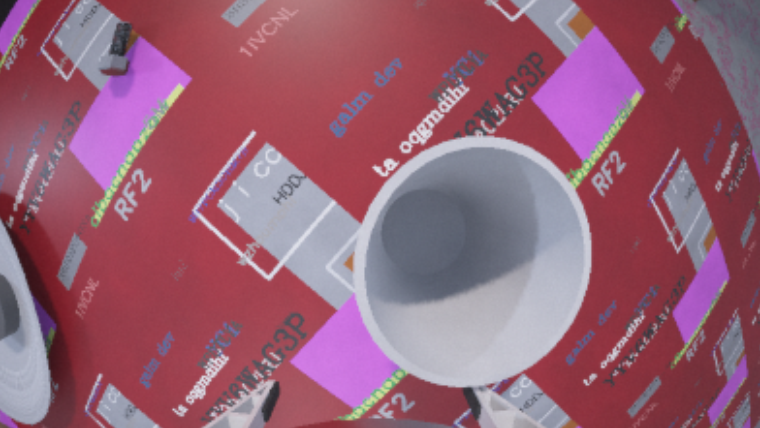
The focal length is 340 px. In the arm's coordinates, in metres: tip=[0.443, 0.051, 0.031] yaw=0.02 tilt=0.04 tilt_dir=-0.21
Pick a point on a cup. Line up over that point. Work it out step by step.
Cup: pixel (472, 262)
Where the gripper would land: (365, 313)
Error right in the picture ≈ 0.054 m
Error up in the picture ≈ 0.033 m
Picture right, in the arm's axes = (cos(yaw), sin(yaw)) = (cos(0.02), sin(0.02)) = (1.000, 0.020)
Picture up, in the arm's axes = (-sin(yaw), cos(yaw)) = (-0.020, 1.000)
Move = error right * picture right + error up * picture up = 0.054 * (1.000, 0.020) + 0.033 * (-0.020, 1.000) = (0.053, 0.034) m
Target = tip + move = (0.443, 0.051) + (0.053, 0.034) = (0.496, 0.085) m
Length of the move = sqrt(0.053^2 + 0.034^2) = 0.063 m
Lined up to begin with (within 0.02 m)? 0.063 >= 0.02, so no
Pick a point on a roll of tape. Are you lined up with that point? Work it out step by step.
Roll of tape: pixel (4, 306)
Where the gripper would land: (365, 313)
Error right in the picture ≈ -0.295 m
Error up in the picture ≈ 0.003 m
Picture right, in the arm's axes = (cos(yaw), sin(yaw)) = (cos(0.02), sin(0.02)) = (1.000, 0.020)
Picture up, in the arm's axes = (-sin(yaw), cos(yaw)) = (-0.020, 1.000)
Move = error right * picture right + error up * picture up = -0.295 * (1.000, 0.020) + 0.003 * (-0.020, 1.000) = (-0.295, -0.003) m
Target = tip + move = (0.443, 0.051) + (-0.295, -0.003) = (0.148, 0.048) m
Length of the move = sqrt((-0.295)^2 + (-0.003)^2) = 0.295 m
Lined up (within 0.02 m)? 0.295 >= 0.02, so no
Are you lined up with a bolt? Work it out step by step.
Bolt: pixel (115, 59)
Where the gripper would land: (365, 313)
Error right in the picture ≈ -0.148 m
Error up in the picture ≈ 0.161 m
Picture right, in the arm's axes = (cos(yaw), sin(yaw)) = (cos(0.02), sin(0.02)) = (1.000, 0.020)
Picture up, in the arm's axes = (-sin(yaw), cos(yaw)) = (-0.020, 1.000)
Move = error right * picture right + error up * picture up = -0.148 * (1.000, 0.020) + 0.161 * (-0.020, 1.000) = (-0.151, 0.158) m
Target = tip + move = (0.443, 0.051) + (-0.151, 0.158) = (0.292, 0.209) m
Length of the move = sqrt((-0.151)^2 + 0.158^2) = 0.219 m
Lined up (within 0.02 m)? 0.219 >= 0.02, so no
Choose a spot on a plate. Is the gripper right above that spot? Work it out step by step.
Plate: pixel (12, 351)
Where the gripper would land: (365, 313)
Error right in the picture ≈ -0.333 m
Error up in the picture ≈ -0.047 m
Picture right, in the arm's axes = (cos(yaw), sin(yaw)) = (cos(0.02), sin(0.02)) = (1.000, 0.020)
Picture up, in the arm's axes = (-sin(yaw), cos(yaw)) = (-0.020, 1.000)
Move = error right * picture right + error up * picture up = -0.333 * (1.000, 0.020) + (-0.047) * (-0.020, 1.000) = (-0.332, -0.054) m
Target = tip + move = (0.443, 0.051) + (-0.332, -0.054) = (0.111, -0.003) m
Length of the move = sqrt((-0.332)^2 + (-0.054)^2) = 0.336 m
Lined up (within 0.02 m)? 0.336 >= 0.02, so no
